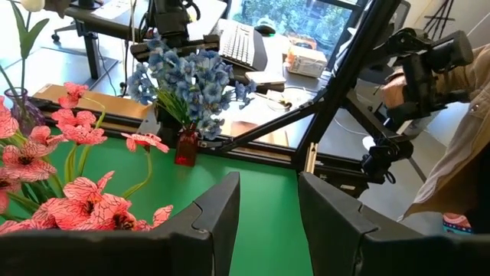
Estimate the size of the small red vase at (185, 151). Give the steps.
Actual size ≈ 9.5 cm
Opposite edges: (184, 165), (189, 129)
Size in pixels = √((189 − 184)² + (165 − 129)²) = 36 px
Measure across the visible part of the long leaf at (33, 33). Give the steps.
Actual size ≈ 7.5 cm
Opposite edges: (21, 54), (41, 20)
Size in pixels = √((41 − 21)² + (54 − 20)²) = 39 px
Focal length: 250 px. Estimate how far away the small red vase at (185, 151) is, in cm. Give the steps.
Depth = focal length × actual size ÷ size in pixels = 250 × 9.5 ÷ 36 = 66.0 cm
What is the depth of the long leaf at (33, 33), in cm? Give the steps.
Depth = focal length × actual size ÷ size in pixels = 250 × 7.5 ÷ 39 = 48.1 cm
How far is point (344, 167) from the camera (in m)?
0.76
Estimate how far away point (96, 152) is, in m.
0.60
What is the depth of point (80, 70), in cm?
213.1
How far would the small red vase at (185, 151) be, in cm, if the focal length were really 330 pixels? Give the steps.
Depth = focal length × actual size ÷ size in pixels = 330 × 9.5 ÷ 36 = 87.1 cm
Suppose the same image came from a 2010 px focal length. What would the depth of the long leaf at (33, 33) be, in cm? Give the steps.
Depth = focal length × actual size ÷ size in pixels = 2010 × 7.5 ÷ 39 = 386.5 cm
